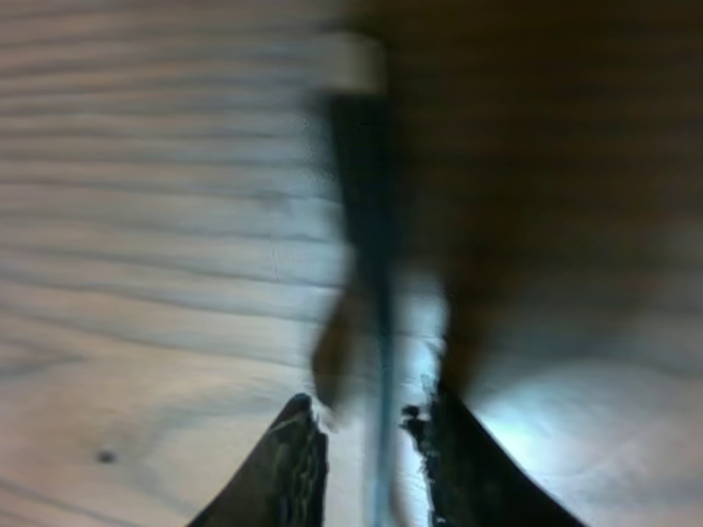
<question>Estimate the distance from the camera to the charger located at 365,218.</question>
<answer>approximately 8 centimetres</answer>
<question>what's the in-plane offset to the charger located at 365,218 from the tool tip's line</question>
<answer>right by 0 centimetres, up by 4 centimetres</answer>
